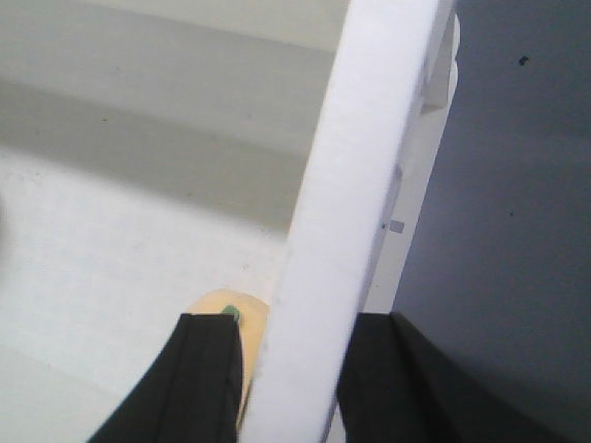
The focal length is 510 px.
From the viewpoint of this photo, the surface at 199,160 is 34.6 cm away.
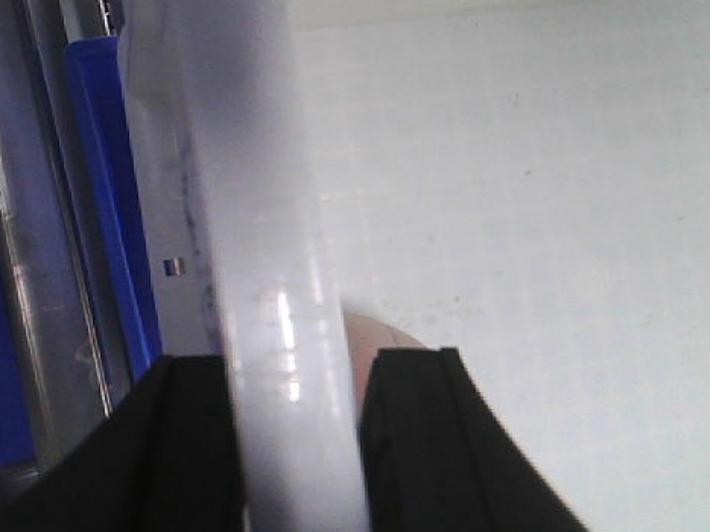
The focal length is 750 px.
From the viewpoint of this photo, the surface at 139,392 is 9.7 cm away.
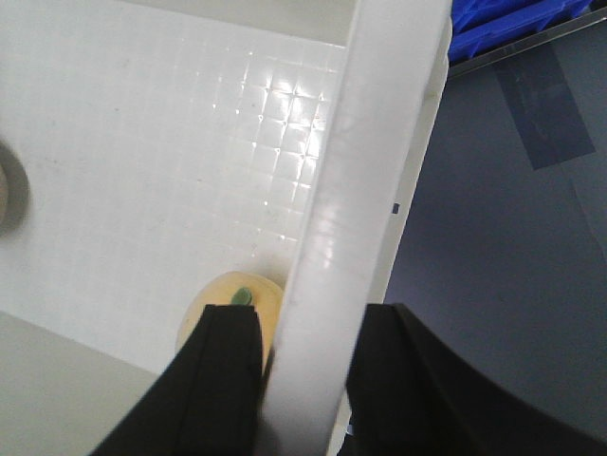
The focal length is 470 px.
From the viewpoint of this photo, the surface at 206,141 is 33.5 cm away.
